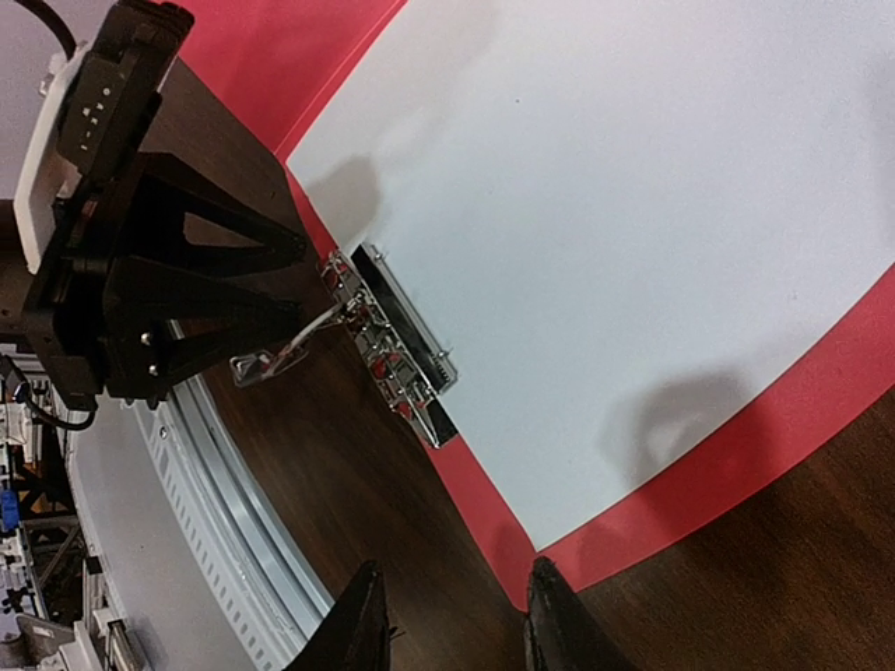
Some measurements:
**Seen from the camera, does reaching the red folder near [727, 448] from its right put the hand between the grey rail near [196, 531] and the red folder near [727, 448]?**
No

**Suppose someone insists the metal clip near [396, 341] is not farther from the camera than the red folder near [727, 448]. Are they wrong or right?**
Wrong

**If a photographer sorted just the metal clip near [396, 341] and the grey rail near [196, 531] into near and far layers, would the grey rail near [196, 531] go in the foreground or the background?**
The background

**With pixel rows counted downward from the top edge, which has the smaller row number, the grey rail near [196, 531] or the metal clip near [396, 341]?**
The metal clip

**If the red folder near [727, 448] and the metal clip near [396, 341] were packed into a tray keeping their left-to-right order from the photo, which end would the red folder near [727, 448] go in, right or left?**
Right

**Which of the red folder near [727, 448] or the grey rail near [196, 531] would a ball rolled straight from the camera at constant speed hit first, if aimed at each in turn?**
The red folder

